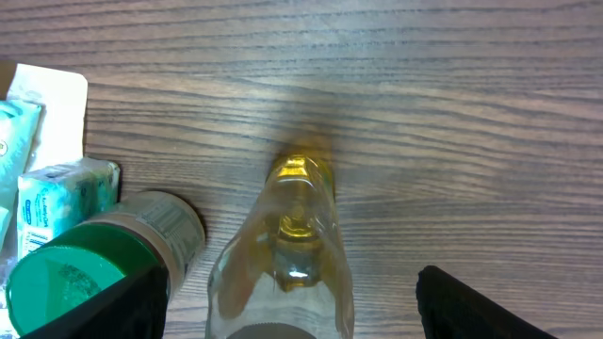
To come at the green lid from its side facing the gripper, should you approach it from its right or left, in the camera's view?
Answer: Right.
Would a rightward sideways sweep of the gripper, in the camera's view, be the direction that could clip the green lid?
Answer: No.
